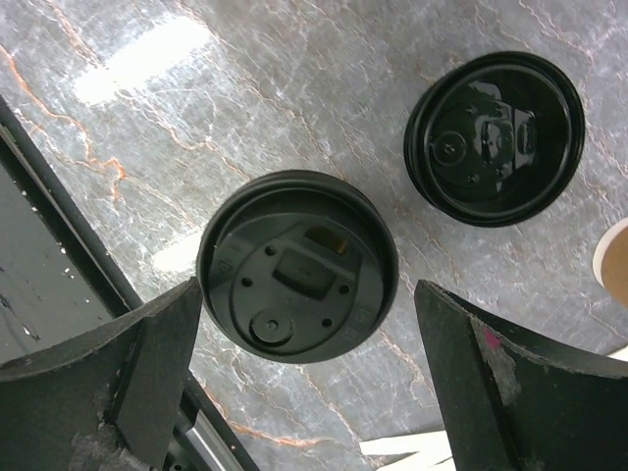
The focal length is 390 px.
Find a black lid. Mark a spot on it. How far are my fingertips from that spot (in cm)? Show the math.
Where the fingertips would meet: pixel (307, 290), depth ~ 14.9 cm
Black lid: pixel (494, 142), depth ~ 21.6 cm
Ahead = object depth - fingertip depth = 21.6 - 14.9 = 6.7 cm
Right of the fingertips ~ 10.5 cm
Down from the fingertips ~ -7.4 cm
Distance = sqrt(ahead**2 + right**2 + down**2) = sqrt(6.7**2 + 10.5**2 + (-7.4)**2) = 14.5 cm
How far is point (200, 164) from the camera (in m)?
0.244
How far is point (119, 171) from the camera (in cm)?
24.6
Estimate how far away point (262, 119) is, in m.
0.235
